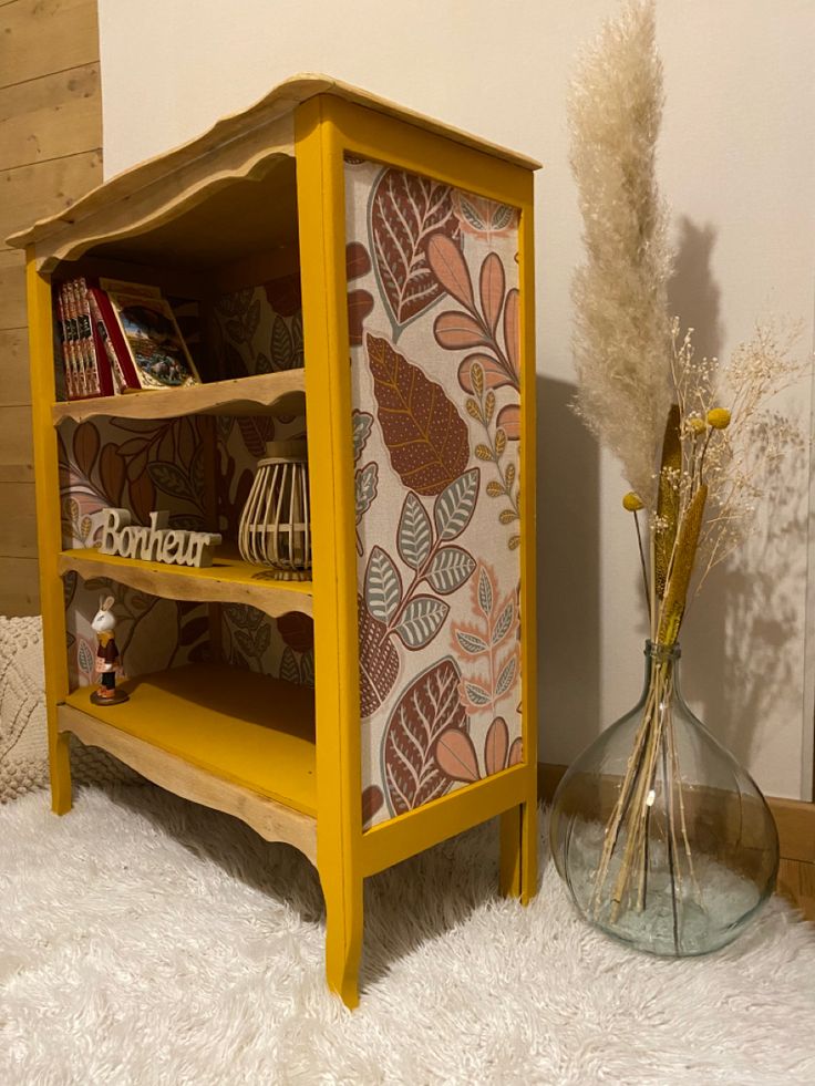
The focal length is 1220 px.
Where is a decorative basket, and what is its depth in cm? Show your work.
Pixel: (279, 513)
Endpoints: (280, 577), (282, 442)
Apparent size = √((282 − 280)² + (577 − 442)²) = 135 px
Real size ≈ 17.6 cm
Depth = focal length × real size / apparent size = 1220 × 17.6 / 135 = 159.1 cm
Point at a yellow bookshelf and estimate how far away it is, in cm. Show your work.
Pixel: (375, 482)
Endpoints: (302, 76), (356, 1000)
Apparent size = √((356 − 302)² + (1000 − 76)²) = 926 px
Real size ≈ 111.0 cm
Depth = focal length × real size / apparent size = 1220 × 111.0 / 926 = 146.2 cm
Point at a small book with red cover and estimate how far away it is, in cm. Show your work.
Pixel: (145, 337)
Endpoints: (109, 279), (176, 388)
Apparent size = √((176 − 109)² + (388 − 279)²) = 128 px
Real size ≈ 19.0 cm
Depth = focal length × real size / apparent size = 1220 × 19.0 / 128 = 181.1 cm
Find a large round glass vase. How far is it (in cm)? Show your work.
Pixel: (664, 828)
Endpoints: (647, 644), (687, 954)
Apparent size = √((687 − 647)² + (954 − 644)²) = 313 px
Real size ≈ 38.4 cm
Depth = focal length × real size / apparent size = 1220 × 38.4 / 313 = 149.7 cm
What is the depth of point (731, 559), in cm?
167.7
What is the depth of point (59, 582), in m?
1.918
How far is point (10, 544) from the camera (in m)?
2.450
